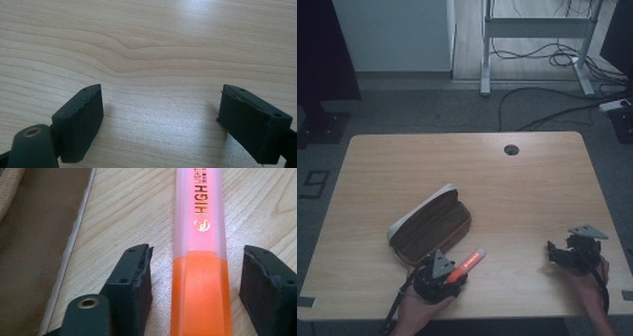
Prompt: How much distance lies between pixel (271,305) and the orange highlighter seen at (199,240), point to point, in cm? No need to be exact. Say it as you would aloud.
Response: Four centimetres

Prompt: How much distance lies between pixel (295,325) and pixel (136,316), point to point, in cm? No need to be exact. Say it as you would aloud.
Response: Five centimetres

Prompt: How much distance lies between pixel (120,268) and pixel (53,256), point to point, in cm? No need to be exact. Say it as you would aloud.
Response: Four centimetres

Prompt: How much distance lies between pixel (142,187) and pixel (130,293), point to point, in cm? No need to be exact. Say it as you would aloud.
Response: Nine centimetres

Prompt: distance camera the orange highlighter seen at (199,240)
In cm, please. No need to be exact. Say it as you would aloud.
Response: Eleven centimetres

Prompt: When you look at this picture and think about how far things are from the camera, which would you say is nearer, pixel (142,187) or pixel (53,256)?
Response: Pixel (53,256)

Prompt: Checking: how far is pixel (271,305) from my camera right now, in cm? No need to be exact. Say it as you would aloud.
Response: Seven centimetres

